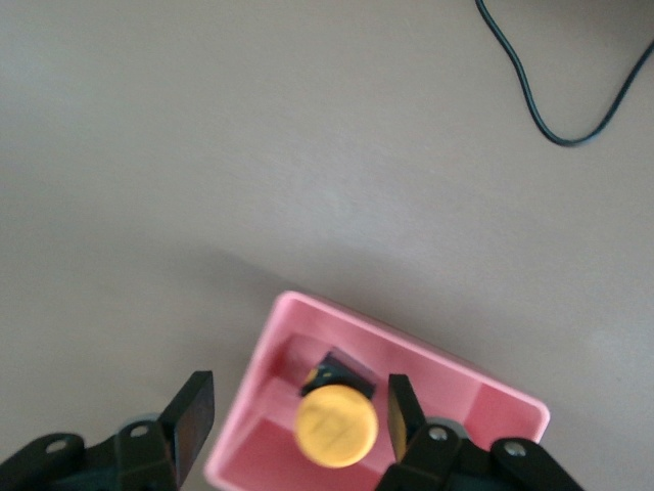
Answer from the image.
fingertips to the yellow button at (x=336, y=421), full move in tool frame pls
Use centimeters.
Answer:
right: 1.4, down: 2.5, forward: 2.0
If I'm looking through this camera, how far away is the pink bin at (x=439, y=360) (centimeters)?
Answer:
19.7
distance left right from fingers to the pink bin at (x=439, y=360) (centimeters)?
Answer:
right: 6.6
